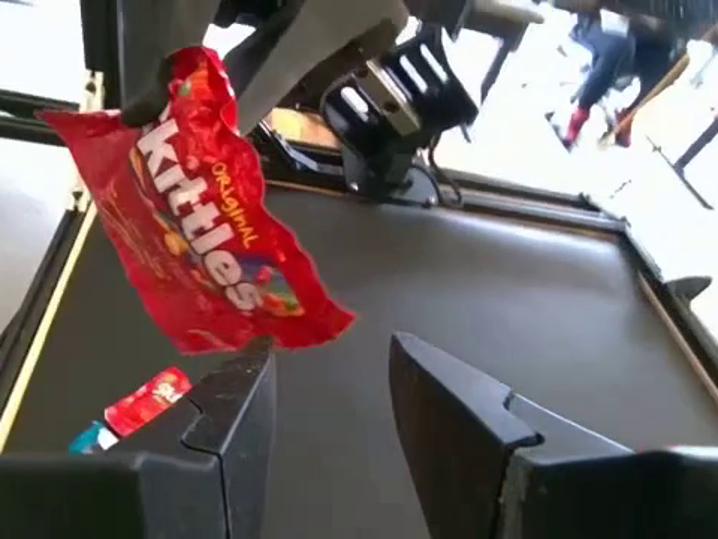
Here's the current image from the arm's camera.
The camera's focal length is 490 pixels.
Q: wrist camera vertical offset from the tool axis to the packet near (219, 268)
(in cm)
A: up: 1.8 cm
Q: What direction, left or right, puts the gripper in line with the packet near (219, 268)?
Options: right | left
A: left
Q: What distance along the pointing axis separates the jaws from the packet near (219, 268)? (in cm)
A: 0.7 cm
